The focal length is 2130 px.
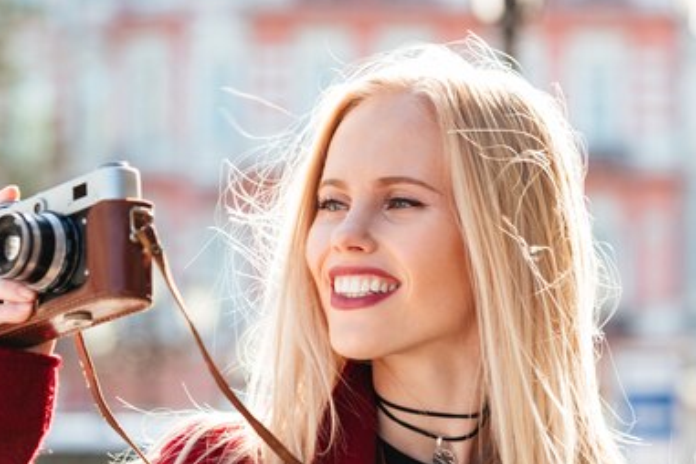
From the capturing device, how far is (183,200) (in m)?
42.4

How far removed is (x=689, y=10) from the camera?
43.9 metres

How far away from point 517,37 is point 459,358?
617 cm

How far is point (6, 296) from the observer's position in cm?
262

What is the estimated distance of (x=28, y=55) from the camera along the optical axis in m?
42.4

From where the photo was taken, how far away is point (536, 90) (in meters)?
3.26

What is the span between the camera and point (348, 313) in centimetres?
297

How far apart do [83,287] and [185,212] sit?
39.9 metres

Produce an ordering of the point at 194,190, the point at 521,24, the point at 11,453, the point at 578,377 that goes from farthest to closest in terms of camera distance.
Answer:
1. the point at 194,190
2. the point at 521,24
3. the point at 578,377
4. the point at 11,453

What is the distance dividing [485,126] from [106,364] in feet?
107

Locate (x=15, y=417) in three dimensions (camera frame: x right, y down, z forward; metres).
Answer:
(-0.42, 0.23, 2.66)

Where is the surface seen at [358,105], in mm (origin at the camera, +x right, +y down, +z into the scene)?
(16, -184, 3087)

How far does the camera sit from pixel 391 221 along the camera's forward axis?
2994 mm

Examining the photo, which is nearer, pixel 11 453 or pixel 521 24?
pixel 11 453

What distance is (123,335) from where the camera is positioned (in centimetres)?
3473

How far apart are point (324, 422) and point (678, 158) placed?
40.4 meters

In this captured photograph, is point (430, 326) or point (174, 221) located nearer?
point (430, 326)

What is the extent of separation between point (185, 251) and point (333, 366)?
3906 centimetres

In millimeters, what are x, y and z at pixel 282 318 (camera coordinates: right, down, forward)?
(-95, 126, 3081)

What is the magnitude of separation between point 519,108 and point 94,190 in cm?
75

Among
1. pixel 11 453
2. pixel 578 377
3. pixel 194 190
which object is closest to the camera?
pixel 11 453

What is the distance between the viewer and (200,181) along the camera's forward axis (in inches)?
1664
